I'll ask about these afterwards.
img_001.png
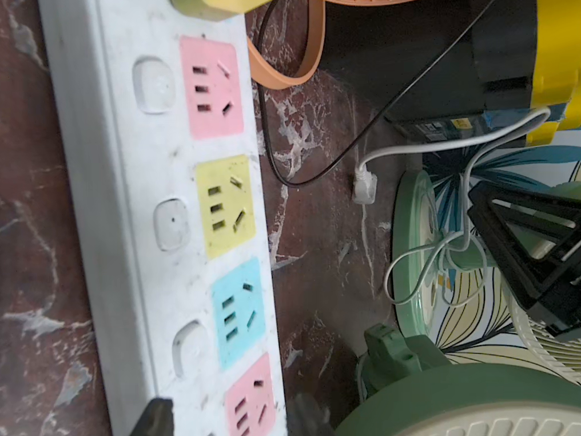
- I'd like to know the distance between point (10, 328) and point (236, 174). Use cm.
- 9.3 cm.
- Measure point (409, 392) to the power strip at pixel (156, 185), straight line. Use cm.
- 20.6 cm.
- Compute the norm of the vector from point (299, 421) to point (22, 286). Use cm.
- 8.8 cm.
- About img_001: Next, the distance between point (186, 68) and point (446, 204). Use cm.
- 66.3 cm.
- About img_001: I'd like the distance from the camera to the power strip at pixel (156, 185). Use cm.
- 11.7 cm.
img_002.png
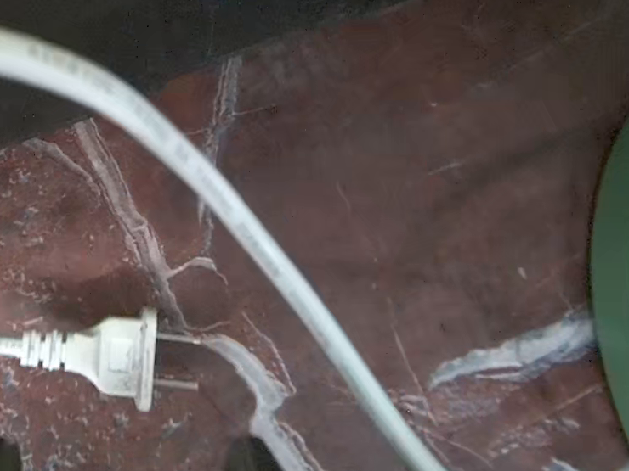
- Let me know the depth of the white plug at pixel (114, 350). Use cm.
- 17.0 cm.
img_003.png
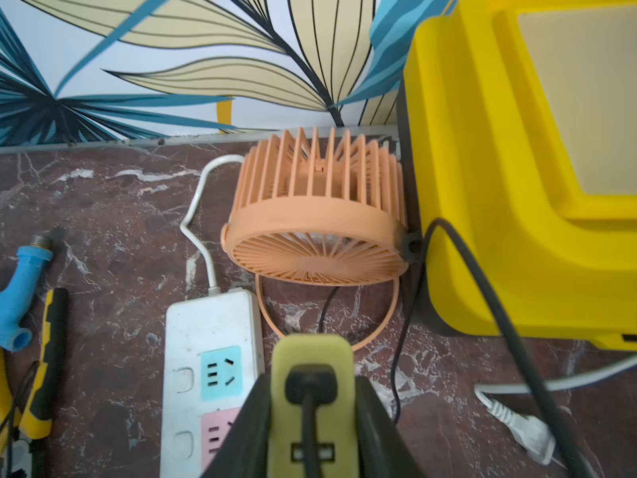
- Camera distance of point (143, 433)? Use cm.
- 23.2 cm.
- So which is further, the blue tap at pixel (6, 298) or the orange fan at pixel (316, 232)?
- The blue tap.
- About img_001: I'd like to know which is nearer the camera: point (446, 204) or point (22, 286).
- Point (22, 286).
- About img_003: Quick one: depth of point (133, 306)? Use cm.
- 27.3 cm.
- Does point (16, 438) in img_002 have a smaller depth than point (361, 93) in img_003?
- Yes.
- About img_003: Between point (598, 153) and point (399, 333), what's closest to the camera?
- Point (598, 153).
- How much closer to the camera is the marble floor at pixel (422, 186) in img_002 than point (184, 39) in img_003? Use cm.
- 4.9 cm.
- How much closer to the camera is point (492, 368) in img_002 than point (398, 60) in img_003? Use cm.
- 7.5 cm.
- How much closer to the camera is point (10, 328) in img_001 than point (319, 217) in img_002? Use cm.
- 10.2 cm.
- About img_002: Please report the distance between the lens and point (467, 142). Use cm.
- 22.1 cm.
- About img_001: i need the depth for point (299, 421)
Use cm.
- 8.7 cm.
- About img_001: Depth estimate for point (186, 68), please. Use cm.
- 12.8 cm.
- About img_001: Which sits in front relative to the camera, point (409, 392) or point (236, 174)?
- Point (236, 174).
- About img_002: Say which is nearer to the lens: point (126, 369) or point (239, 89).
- Point (126, 369).
